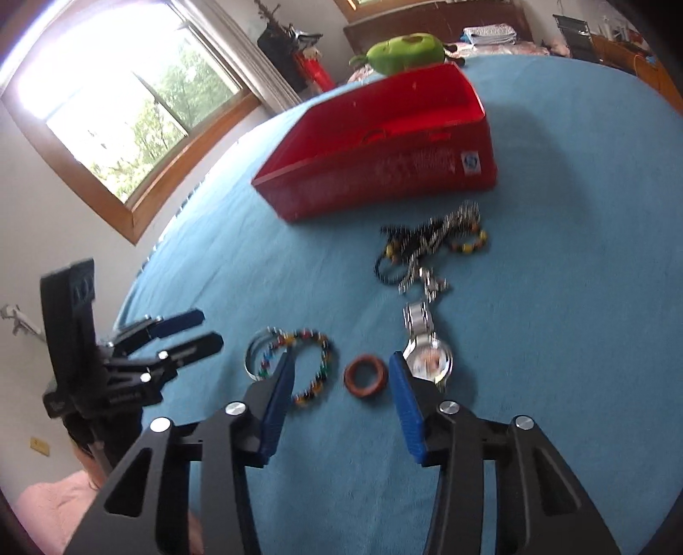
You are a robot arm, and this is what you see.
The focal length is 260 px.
* **the open red tin box at [383, 170] distance from the spot at [221, 256]:** 26 centimeters
* **distance between the spot at [326, 211] and the silver watch at [429, 360]:** 19 centimeters
* **nearer to lens (the open red tin box at [383, 170] / the spot at [326, 211]):** the open red tin box at [383, 170]
* **the spot at [293, 69] distance from lens:** 170 centimeters
